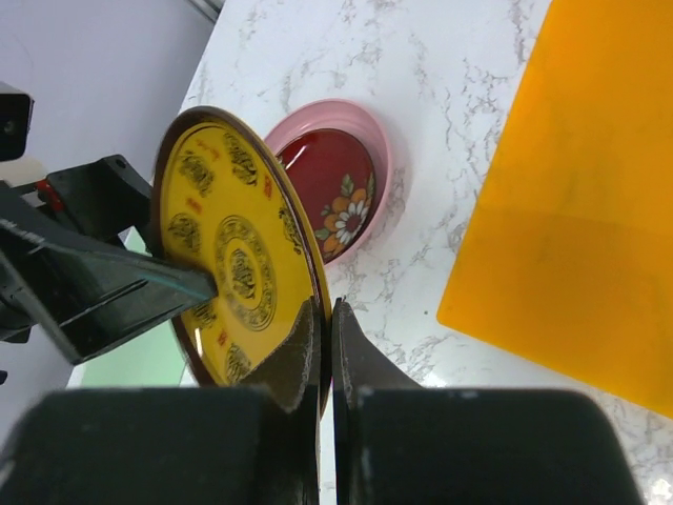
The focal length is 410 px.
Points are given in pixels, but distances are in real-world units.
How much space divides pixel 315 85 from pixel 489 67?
0.211 m

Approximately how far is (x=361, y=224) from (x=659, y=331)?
244 mm

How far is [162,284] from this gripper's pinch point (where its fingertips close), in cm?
10.8

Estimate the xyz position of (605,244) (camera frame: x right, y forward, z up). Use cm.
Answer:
(19.9, 30.0, 0.7)

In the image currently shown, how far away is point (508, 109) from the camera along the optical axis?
1.209 feet

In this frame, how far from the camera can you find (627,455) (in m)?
0.271

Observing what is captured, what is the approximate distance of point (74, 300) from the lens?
0.217 meters

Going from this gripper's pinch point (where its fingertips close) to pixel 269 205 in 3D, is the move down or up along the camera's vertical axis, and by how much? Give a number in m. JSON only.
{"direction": "up", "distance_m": 0.040}

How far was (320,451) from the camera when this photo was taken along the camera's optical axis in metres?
0.073

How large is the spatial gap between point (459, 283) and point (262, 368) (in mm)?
295

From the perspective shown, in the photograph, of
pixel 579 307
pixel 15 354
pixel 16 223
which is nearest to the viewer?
pixel 16 223

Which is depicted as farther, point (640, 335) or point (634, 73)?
point (634, 73)

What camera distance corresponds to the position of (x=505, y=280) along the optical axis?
1.099 feet

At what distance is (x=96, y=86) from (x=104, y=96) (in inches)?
0.66

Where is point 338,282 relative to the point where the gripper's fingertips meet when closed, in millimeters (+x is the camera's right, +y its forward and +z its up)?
(5, 276, -9)

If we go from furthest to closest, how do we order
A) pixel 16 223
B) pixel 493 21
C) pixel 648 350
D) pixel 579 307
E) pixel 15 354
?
pixel 15 354 > pixel 493 21 > pixel 579 307 > pixel 648 350 > pixel 16 223

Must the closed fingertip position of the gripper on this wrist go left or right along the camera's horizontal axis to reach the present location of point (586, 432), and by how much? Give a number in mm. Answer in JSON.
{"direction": "right", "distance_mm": 22}

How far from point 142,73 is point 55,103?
140 millimetres

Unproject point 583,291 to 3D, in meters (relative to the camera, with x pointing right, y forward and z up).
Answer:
(0.184, 0.302, -0.028)

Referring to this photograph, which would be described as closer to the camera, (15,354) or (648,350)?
(648,350)

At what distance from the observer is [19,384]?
66.0cm

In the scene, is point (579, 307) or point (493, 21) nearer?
point (579, 307)

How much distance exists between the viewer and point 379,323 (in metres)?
0.389

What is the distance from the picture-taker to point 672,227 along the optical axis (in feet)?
0.913

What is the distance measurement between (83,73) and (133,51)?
0.085 meters

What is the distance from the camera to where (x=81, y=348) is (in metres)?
0.213

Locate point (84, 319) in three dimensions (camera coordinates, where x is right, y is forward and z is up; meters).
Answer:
(-0.133, 0.218, -0.035)
